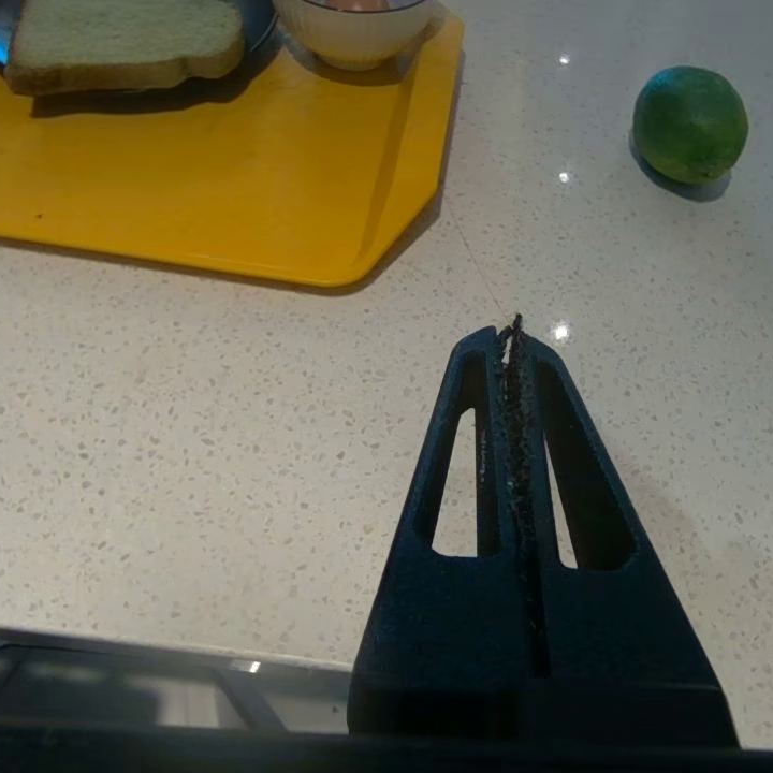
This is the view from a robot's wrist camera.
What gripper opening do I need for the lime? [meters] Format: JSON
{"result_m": 0.071}
